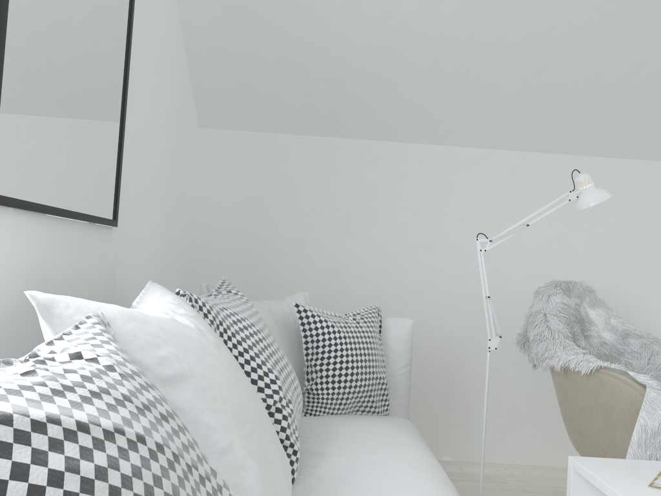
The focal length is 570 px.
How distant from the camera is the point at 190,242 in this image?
2935 mm

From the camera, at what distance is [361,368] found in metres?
1.99

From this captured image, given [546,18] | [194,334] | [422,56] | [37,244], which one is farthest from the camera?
[422,56]

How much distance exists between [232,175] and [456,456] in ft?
6.07

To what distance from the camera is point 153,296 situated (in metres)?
1.21

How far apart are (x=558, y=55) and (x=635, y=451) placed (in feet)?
5.41

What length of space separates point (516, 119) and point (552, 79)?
270 mm

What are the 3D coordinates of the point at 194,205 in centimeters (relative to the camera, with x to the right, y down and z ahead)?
(-70, -22, 294)

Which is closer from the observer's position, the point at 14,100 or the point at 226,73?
the point at 14,100

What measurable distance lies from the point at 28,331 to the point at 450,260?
2.13 meters

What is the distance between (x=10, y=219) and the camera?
1185mm

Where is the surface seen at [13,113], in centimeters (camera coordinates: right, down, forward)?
(-64, -27, 115)

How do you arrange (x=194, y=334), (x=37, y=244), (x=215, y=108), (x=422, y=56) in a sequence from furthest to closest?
1. (x=215, y=108)
2. (x=422, y=56)
3. (x=37, y=244)
4. (x=194, y=334)

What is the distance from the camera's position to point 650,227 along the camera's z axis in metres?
3.01

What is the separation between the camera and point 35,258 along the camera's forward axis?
4.27 feet

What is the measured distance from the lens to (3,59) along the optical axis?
1.09 m

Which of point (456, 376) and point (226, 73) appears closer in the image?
point (226, 73)

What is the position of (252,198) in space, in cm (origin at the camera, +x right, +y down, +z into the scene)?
(-40, -25, 295)

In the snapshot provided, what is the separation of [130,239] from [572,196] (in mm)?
1621

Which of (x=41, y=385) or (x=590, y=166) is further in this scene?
(x=590, y=166)

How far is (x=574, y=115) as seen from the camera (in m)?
2.78

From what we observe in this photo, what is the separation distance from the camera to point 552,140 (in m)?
2.93

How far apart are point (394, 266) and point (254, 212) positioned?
771 millimetres
